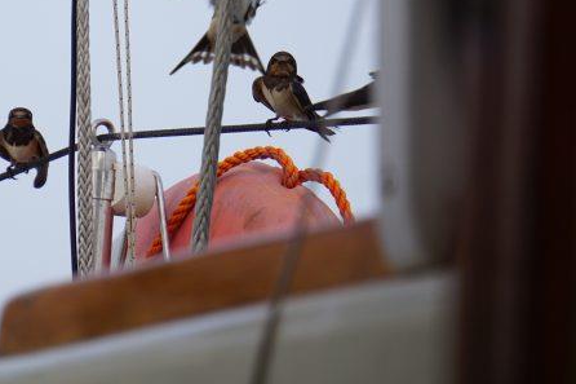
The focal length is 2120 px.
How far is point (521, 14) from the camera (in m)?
2.001
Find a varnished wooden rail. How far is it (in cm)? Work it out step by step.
Position in the image: (184, 287)
Endpoints: (1, 330), (377, 248)
Size in the image = √((377 - 1)² + (330 - 248)²) = 385 px
Real size ≈ 48.0 cm
Depth = focal length × real size / size in the image = 2120 × 48.0 / 385 = 264.3 cm
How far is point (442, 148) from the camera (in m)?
2.271
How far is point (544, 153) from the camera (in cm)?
198.9
